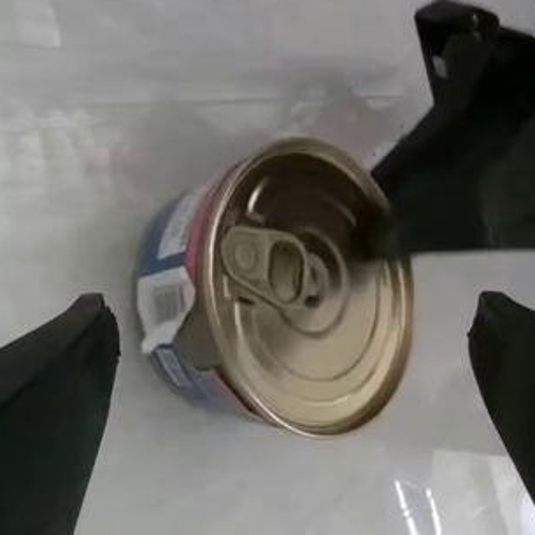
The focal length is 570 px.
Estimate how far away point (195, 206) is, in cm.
15.7
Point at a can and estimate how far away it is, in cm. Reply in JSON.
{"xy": [276, 313], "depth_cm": 15.6}
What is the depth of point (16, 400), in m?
0.067
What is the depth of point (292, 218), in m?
0.168
